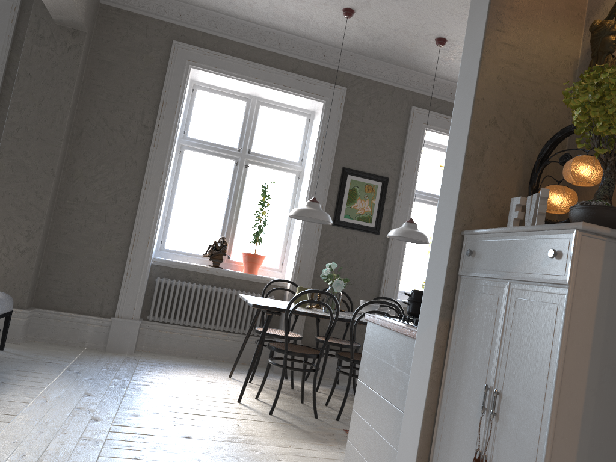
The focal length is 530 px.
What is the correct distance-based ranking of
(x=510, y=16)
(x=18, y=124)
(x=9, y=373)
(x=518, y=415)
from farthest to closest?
(x=18, y=124) > (x=9, y=373) > (x=510, y=16) > (x=518, y=415)

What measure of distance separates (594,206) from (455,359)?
0.75 m

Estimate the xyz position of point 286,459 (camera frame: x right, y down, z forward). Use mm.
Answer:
(-242, 1246, 2909)

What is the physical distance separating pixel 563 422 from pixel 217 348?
4311 mm

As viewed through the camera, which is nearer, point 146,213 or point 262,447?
point 262,447

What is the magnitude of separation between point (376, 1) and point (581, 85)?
123 inches

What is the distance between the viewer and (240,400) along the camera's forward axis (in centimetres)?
389

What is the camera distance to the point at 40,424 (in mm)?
2773

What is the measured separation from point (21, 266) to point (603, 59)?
179 inches

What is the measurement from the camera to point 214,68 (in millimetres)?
5187

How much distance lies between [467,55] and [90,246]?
390cm

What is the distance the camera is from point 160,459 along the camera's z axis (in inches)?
102

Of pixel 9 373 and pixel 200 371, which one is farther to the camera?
pixel 200 371

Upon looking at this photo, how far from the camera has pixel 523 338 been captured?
162cm

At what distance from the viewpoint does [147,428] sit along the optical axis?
9.87 ft

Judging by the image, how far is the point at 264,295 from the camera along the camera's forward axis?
216 inches

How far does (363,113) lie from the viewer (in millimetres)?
5609

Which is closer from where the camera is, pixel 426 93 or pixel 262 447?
pixel 262 447

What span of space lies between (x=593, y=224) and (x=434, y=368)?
811 millimetres

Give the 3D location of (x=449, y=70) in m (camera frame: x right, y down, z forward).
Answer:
(1.21, -1.64, 5.43)

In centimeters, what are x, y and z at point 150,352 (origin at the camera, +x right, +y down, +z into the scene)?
(-173, 117, 511)

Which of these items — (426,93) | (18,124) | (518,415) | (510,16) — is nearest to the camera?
(518,415)

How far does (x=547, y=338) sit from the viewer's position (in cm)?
152
